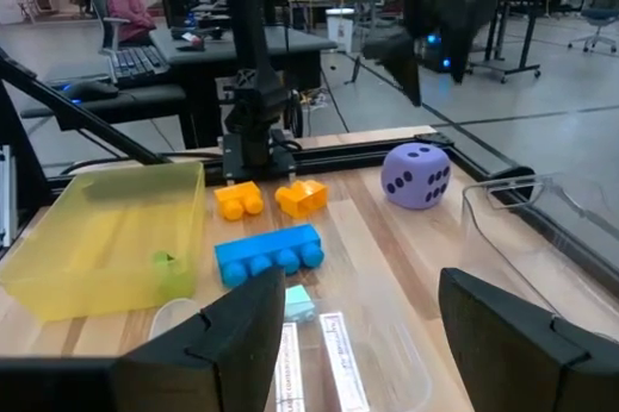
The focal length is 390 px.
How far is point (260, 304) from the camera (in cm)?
8.0
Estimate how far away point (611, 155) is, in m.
2.795
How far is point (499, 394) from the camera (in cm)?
7.6
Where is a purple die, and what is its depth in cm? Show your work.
Location: (415, 164)
Edges: (408, 208), (421, 142)
Apparent size = √((421 - 408)² + (208 - 142)²) = 67 px
Real size ≈ 10.6 cm
Distance from the camera = focal length × real size / apparent size = 390 × 10.6 / 67 = 61.7 cm
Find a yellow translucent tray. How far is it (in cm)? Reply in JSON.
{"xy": [92, 273], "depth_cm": 38.8}
